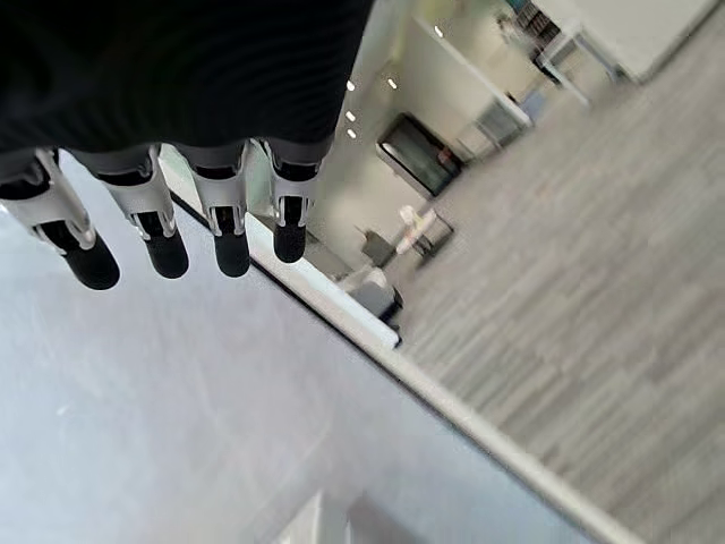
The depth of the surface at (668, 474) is 94.3 centimetres.
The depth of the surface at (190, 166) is 12.0 centimetres.
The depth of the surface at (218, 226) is 15.8 centimetres.
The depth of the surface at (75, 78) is 4.6 centimetres.
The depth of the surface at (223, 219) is 15.5 centimetres.
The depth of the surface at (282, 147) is 7.8 centimetres.
